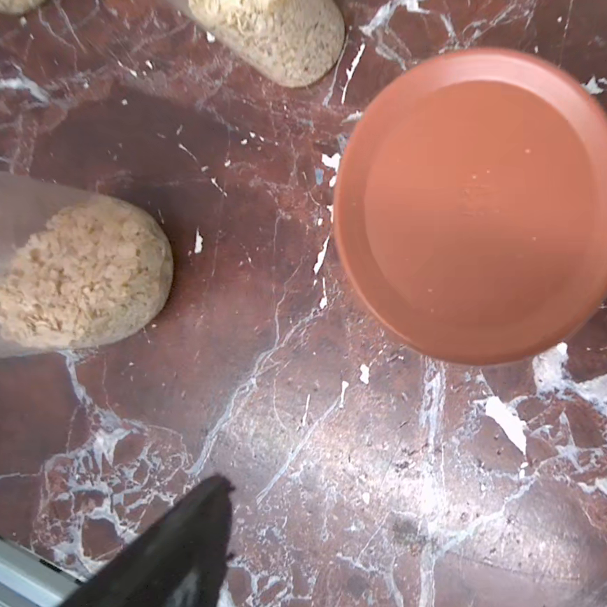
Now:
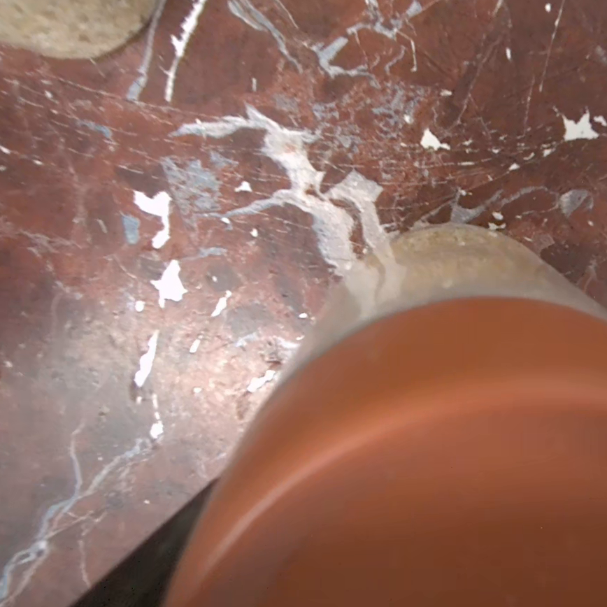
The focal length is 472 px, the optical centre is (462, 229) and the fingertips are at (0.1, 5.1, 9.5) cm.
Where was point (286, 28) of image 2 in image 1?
[405, 56]
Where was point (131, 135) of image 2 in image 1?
[323, 124]
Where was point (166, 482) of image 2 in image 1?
[326, 339]
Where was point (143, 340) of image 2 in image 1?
[320, 243]
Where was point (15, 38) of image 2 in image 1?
[278, 67]
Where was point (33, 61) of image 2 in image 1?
[279, 91]
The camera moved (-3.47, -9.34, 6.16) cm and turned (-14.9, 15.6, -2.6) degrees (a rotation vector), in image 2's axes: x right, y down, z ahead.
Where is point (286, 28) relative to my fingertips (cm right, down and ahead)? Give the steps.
Match in image 1: (405, 56)
Lens distortion: small
With the camera's turn undone = (405, 56) rotated by (14.9, -15.6, 2.6) degrees = (259, -131)
Shift in y = -131 - 28 = -159 px
Pixels from centre = -131 - 229 = -360 px
Depth = (focal length * move down - pixels from centre * move ahead) / shift = (472 * (-9.34) - (-360) * 6.16) / (-159) = (-4408.48 - (-2217.6)) / (-159) = -2190.88 / (-159) = 13.8 cm
Right of the camera ~ -5.2 cm
Down from the camera ~ -5.5 cm
Offset = (right, down, depth) - fingertips = (-5.2, -5.5, 13.8) - (0.1, 5.1, 9.5) = (-5.3, -10.6, 4.3) cm
Between the fingers? no
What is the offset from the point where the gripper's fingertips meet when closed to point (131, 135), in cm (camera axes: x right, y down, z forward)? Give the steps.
Match in image 1: (323, 124)
Lens distortion: small
With the camera's turn undone = (323, 124) rotated by (14.9, -15.6, 2.6) degrees = (150, -55)
Shift in y = -55 - 135 = -190 px
Pixels from centre = -55 - 229 = -284 px
Depth = (focal length * move down - pixels from centre * move ahead) / shift = (472 * (-9.34) - (-284) * 6.16) / (-190) = (-4408.48 - (-1749.44)) / (-190) = -2659.04 / (-190) = 14.0 cm
Right of the camera ~ -9.8 cm
Down from the camera ~ -2.6 cm
Offset = (right, down, depth) - fingertips = (-9.8, -2.6, 14.0) - (0.1, 5.1, 9.5) = (-9.9, -7.7, 4.5) cm
Between the fingers? no
